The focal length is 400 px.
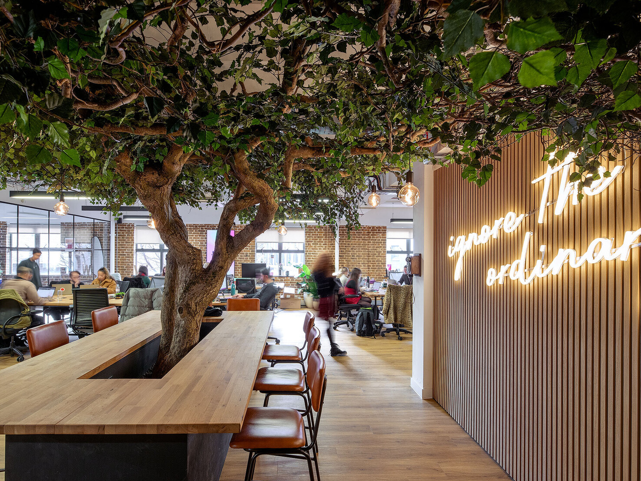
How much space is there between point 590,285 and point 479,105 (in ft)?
3.98

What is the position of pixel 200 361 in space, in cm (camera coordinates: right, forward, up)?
(-85, 273, -86)

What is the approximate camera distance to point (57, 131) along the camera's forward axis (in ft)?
3.52

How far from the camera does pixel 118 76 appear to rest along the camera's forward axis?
1867mm

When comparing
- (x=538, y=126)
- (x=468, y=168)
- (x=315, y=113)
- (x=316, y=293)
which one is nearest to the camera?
(x=538, y=126)

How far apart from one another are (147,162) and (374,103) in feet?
6.29

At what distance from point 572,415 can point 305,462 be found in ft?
6.45

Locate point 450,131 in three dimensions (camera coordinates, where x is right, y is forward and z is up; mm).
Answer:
(815, 2586, 687)

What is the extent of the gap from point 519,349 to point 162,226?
9.66 feet

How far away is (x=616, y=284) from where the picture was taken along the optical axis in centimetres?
218

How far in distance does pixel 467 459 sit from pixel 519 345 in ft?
3.63

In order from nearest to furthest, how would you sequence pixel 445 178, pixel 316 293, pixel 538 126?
1. pixel 538 126
2. pixel 445 178
3. pixel 316 293

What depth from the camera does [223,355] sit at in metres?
2.90

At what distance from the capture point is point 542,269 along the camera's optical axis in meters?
2.78

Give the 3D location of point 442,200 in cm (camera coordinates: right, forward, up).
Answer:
(135, 455, 45)

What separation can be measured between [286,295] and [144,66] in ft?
34.5

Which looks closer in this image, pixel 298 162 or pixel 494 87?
pixel 494 87

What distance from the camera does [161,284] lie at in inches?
354

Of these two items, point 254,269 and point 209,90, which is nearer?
point 209,90

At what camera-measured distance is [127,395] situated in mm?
2042

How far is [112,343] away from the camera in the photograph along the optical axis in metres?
3.15

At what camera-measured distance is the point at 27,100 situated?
980 millimetres

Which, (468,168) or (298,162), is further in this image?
(298,162)
